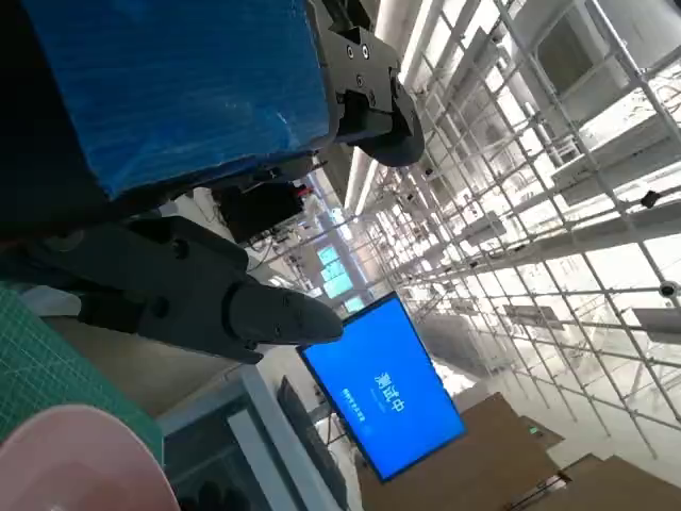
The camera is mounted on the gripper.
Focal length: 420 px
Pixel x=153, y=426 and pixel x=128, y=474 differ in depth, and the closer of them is pixel x=128, y=474.
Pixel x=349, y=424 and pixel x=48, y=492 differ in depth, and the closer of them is pixel x=48, y=492.
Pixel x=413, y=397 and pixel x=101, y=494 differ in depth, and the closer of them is pixel x=101, y=494.
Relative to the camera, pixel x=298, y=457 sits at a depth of 42 inches.
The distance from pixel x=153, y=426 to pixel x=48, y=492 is 11 inches.
